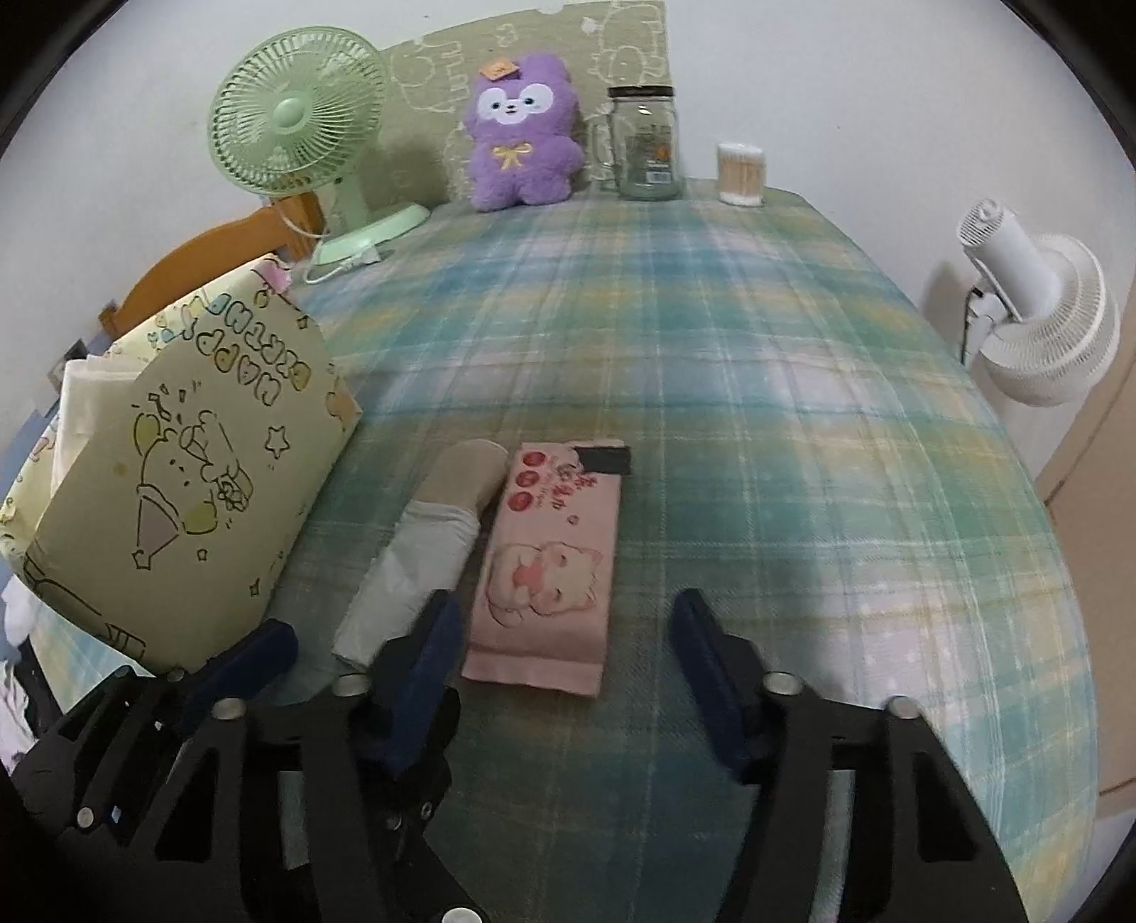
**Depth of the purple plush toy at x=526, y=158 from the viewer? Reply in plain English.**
It's 38.5 cm away.

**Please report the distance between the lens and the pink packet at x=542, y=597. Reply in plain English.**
That's 12.2 cm.

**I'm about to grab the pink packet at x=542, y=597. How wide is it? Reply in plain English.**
About 3.9 cm, judging by the image.

